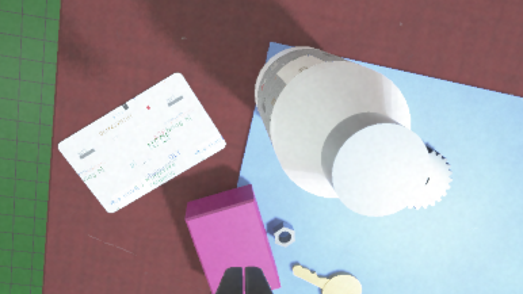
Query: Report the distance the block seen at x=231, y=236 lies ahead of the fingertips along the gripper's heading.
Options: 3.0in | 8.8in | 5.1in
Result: 3.0in
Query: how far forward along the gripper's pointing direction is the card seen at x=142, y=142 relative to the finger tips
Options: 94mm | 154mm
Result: 94mm
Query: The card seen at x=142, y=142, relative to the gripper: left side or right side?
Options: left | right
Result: left
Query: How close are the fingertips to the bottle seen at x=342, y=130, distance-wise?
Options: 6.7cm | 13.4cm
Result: 6.7cm
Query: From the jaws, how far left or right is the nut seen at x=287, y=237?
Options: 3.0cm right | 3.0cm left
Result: 3.0cm right
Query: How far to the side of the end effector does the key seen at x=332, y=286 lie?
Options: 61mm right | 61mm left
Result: 61mm right
